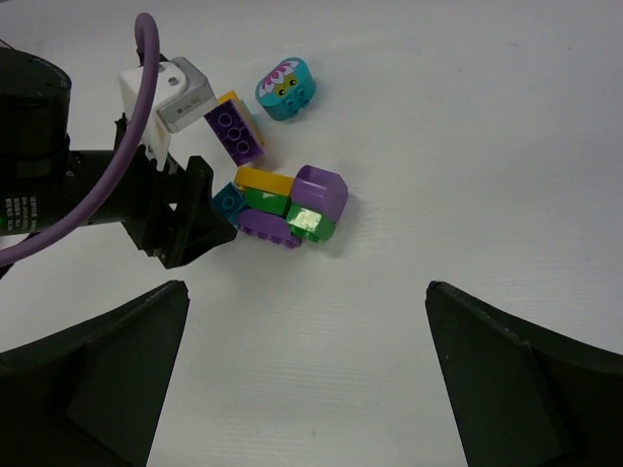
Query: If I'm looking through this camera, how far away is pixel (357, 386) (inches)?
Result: 13.8
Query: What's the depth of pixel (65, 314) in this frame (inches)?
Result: 18.2
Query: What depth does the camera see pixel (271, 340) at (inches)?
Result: 15.1
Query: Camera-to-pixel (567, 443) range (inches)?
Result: 2.7
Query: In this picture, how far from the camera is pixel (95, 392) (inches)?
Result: 3.4
